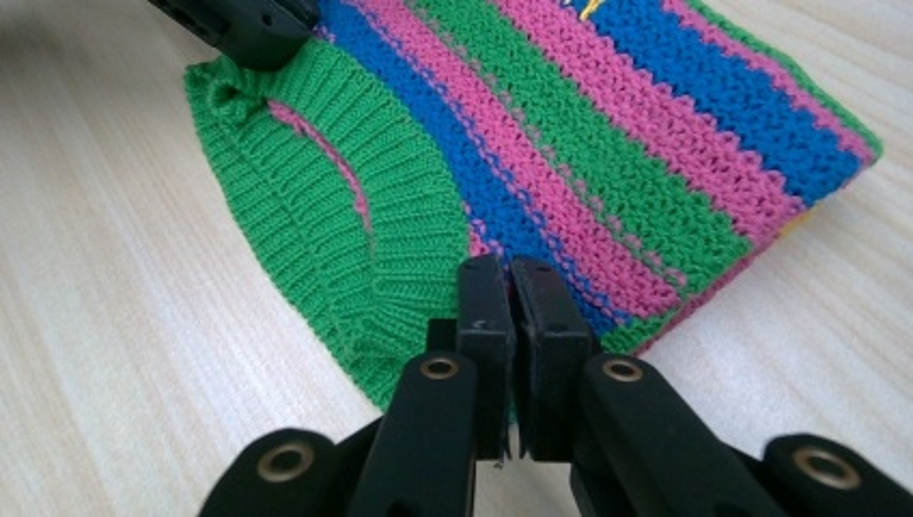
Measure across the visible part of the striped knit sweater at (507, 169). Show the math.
True span ≈ 13.5 cm
Endpoints: (244, 228), (829, 98)
Span in the image = √((829 − 244)² + (228 − 98)²) = 599 px
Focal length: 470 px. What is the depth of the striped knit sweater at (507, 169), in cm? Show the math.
Distance = focal length × true span ÷ span in the image = 470 × 13.5 ÷ 599 = 10.6 cm
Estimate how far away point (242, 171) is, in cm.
13.3
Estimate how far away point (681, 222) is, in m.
0.088
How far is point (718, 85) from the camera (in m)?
0.092
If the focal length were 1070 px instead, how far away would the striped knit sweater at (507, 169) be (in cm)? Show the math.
Distance = focal length × true span ÷ span in the image = 1070 × 13.5 ÷ 599 = 24.1 cm
